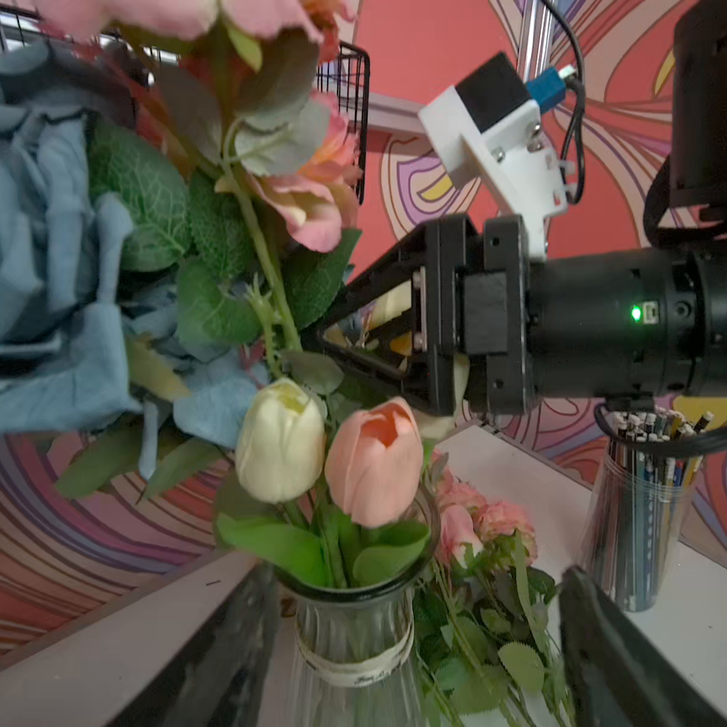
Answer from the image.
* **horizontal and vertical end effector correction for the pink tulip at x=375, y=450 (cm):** 1.2 left, 0.2 up
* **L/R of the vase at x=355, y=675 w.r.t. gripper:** left
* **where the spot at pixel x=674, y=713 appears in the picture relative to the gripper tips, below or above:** below
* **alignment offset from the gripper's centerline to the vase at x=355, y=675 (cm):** 3.2 left, 16.3 down
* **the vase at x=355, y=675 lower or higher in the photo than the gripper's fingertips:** lower
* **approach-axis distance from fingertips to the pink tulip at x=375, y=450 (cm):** 4.4
